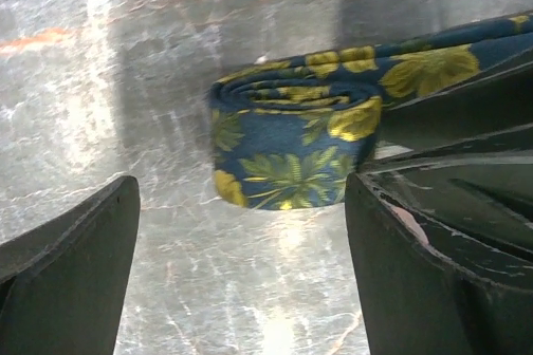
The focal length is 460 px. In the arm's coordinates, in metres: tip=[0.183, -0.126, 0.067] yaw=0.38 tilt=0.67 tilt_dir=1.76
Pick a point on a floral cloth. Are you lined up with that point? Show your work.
Floral cloth: at (296, 106)
Going straight down, the gripper lands at: (231, 165)
Offset right in the picture ~ 0.024 m
Offset up in the picture ~ 0.022 m
Picture right, in the arm's axes = (cos(yaw), sin(yaw)) = (cos(0.38), sin(0.38)) = (0.929, 0.371)
Picture up, in the arm's axes = (-sin(yaw), cos(yaw)) = (-0.371, 0.929)
Move = offset right * picture right + offset up * picture up = 0.024 * (0.929, 0.371) + 0.022 * (-0.371, 0.929) = (0.014, 0.029) m
Goal = tip + move = (0.183, -0.126) + (0.014, 0.029) = (0.197, -0.097) m
Length of the move = sqrt(0.014**2 + 0.029**2) = 0.032 m
Lined up (within 0.02 m)? 0.032 >= 0.02, so no
